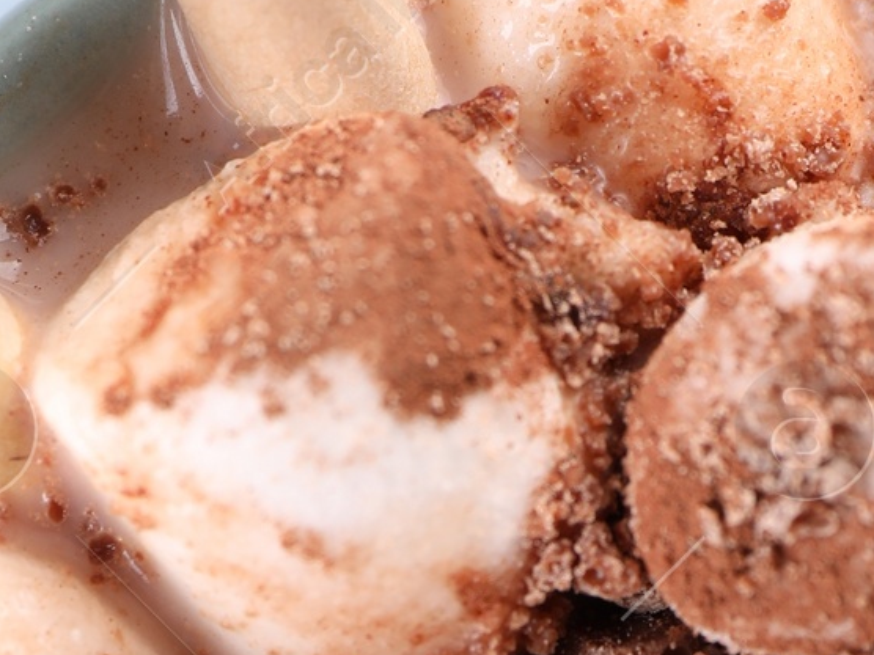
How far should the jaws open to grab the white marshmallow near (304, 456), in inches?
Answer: 0.7
